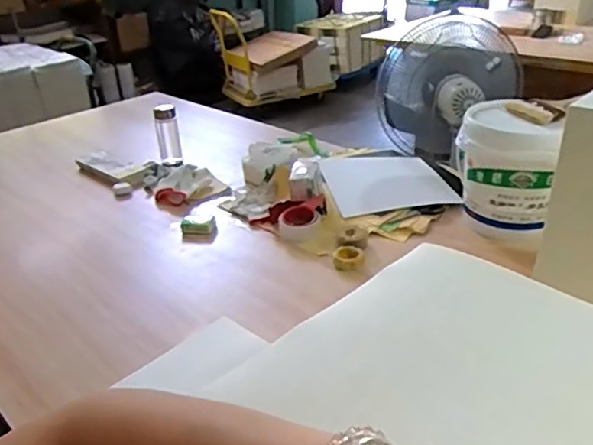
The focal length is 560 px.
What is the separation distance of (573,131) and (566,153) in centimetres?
2.3

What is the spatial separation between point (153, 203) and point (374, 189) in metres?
0.598

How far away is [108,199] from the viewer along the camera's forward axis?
5.089 feet

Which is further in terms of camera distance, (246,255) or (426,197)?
(426,197)

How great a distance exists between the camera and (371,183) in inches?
59.02

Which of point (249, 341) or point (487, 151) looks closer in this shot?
point (249, 341)

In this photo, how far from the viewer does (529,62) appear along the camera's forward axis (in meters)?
2.242

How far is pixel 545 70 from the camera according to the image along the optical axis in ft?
7.338

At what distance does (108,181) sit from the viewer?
1.659 metres

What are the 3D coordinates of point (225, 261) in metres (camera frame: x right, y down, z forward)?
(-0.162, 0.090, 1.291)

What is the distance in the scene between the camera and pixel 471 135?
1.205 meters

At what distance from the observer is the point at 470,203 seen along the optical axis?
4.156 ft

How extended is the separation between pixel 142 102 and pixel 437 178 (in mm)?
1395

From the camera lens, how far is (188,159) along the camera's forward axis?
78.69 inches

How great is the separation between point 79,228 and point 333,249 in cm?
78.2

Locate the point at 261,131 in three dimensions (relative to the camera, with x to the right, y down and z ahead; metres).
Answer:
(-0.140, -0.363, 2.267)

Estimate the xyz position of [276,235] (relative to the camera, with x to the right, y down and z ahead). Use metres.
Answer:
(-0.048, 0.030, 1.325)

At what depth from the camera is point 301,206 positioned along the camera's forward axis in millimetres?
1315

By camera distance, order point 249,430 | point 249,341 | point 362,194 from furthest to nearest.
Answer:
point 362,194 > point 249,341 > point 249,430

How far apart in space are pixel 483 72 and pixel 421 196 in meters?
0.433

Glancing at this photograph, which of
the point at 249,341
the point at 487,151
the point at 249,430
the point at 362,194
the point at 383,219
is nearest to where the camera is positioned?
the point at 249,430

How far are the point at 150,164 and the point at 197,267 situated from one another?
51.3 centimetres

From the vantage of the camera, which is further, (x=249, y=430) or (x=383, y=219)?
(x=383, y=219)
